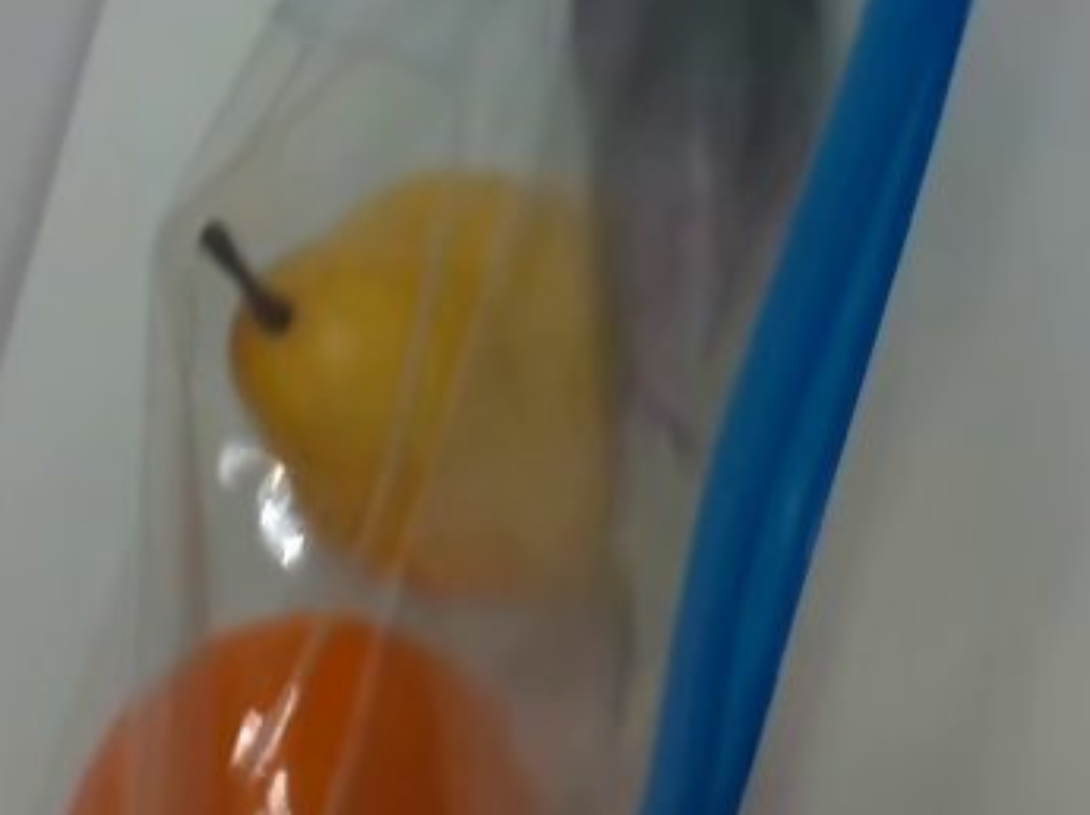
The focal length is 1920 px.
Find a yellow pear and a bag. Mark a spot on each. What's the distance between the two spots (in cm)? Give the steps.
Yellow pear: at (412, 358), depth ≈ 32.4 cm
Bag: at (560, 295), depth ≈ 33.2 cm
Offset across the image ≈ 2.7 cm
Depth offset = 33.2 - 32.4 = 0.8 cm
Total distance = √(offset across the image² + depth offset²) = √(2.7² + 0.8²) = 2.8 cm
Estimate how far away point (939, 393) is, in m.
0.28
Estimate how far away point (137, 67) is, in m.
0.50
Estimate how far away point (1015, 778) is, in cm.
25.3
